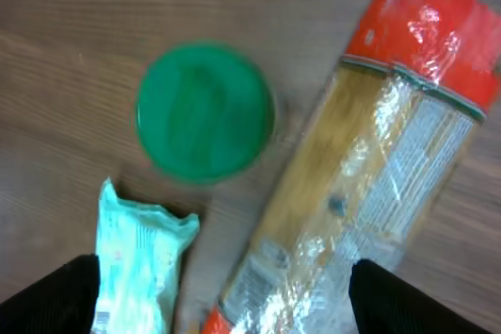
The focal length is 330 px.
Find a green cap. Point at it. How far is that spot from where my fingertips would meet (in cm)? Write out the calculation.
Where the fingertips would meet: at (224, 274), depth ≈ 9.5 cm
Green cap: at (204, 108), depth ≈ 15.1 cm
Ahead = object depth - fingertip depth = 15.1 - 9.5 = 5.6 cm
Right of the fingertips ≈ -0.9 cm
Down from the fingertips ≈ -5.6 cm
Distance = √(ahead² + right² + down²) = √(5.6² + (-0.9)² + (-5.6)²) = 8.0 cm
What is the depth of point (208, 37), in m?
0.235
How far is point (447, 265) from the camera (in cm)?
20.4
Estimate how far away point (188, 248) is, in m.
0.252
